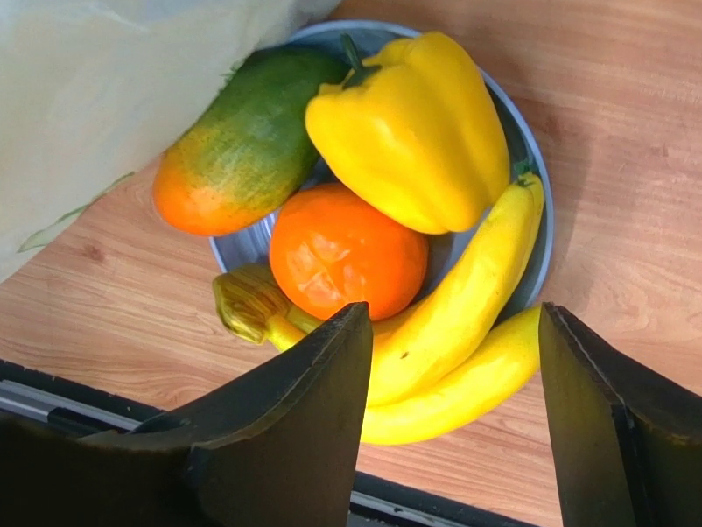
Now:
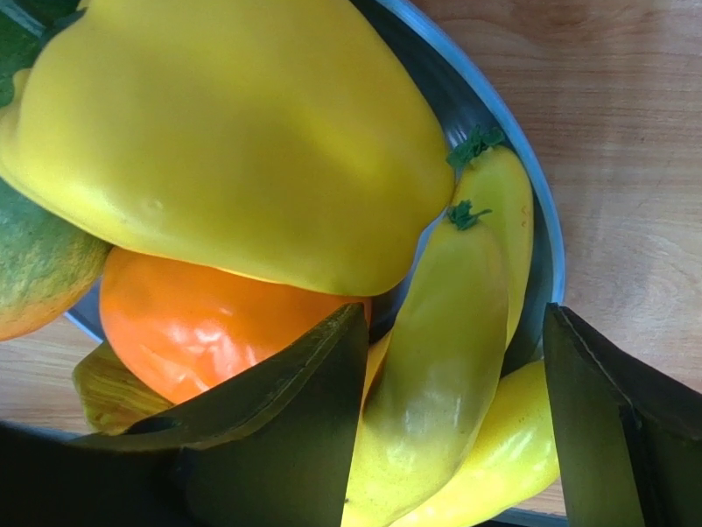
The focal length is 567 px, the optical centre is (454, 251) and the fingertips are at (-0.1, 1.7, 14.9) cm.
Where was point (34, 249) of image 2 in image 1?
[271, 175]
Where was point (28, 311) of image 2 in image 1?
[240, 213]
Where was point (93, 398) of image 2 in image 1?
[226, 295]
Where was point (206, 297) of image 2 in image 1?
[353, 225]
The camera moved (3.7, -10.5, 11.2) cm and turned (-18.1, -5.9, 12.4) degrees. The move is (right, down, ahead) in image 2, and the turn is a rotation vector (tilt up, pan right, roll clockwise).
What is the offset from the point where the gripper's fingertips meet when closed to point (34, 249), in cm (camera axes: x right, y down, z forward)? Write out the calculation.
Match in image 1: (271, 175)
Lens distortion: small
Without the rotation = (271, 175) rotated by (18.1, 5.9, -12.4) degrees = (288, 24)
Parallax in x = 288 - 34 = 254 px
Pixels from centre = 288 - 454 = -166 px
Depth = (focal length * move right - pixels from centre * move ahead) / parallax = (567 * 3.7 - (-166) * 11.2) / 254 = (2097.9 - (-1859.2)) / 254 = 3957.1 / 254 = 15.6 cm
Right of the camera: about -11.7 cm
Down from the camera: about 0.0 cm
From the fingertips = (right, down, depth) - fingertips = (-11.7, 0.0, 15.6) - (-0.1, 1.7, 14.9) = (-11.6, -1.7, 0.7) cm
If I closed now, would that point be between the fingertips? no
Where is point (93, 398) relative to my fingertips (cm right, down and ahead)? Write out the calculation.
Match in image 1: (226, 295)
Lens distortion: small
Without the rotation = (226, 295) rotated by (18.1, 5.9, -12.4) degrees = (284, 158)
Parallax in y = 158 - 398 = -240 px
Pixels from centre = 158 - 251 = -93 px
Depth = (focal length * move down - pixels from centre * move ahead) / parallax = (567 * (-10.5) - (-93) * 11.2) / (-240) = (-5953.5 - (-1041.6)) / (-240) = -4911.9 / (-240) = 20.5 cm
Right of the camera: about -13.3 cm
Down from the camera: about 5.4 cm
From the fingertips = (right, down, depth) - fingertips = (-13.3, 5.4, 20.5) - (-0.1, 1.7, 14.9) = (-13.2, 3.7, 5.6) cm
If I closed now, would that point be between the fingertips? no
